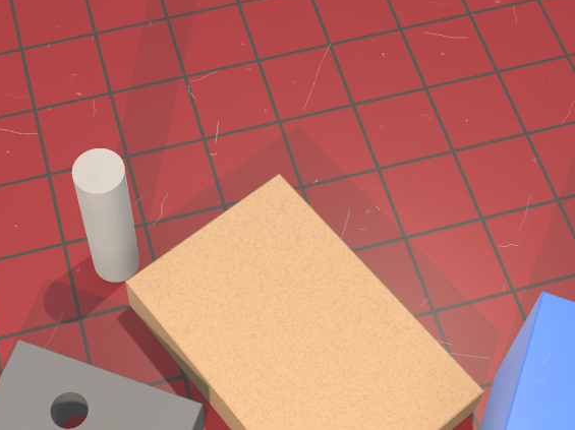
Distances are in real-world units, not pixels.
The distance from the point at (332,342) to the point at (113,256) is 108 millimetres.
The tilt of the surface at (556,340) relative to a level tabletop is 0 deg.
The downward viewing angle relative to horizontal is 62 deg.
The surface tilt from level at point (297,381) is 0 deg.
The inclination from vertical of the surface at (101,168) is 90 deg.
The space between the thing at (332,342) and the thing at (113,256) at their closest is 12 millimetres.
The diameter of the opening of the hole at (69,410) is 16 millimetres.
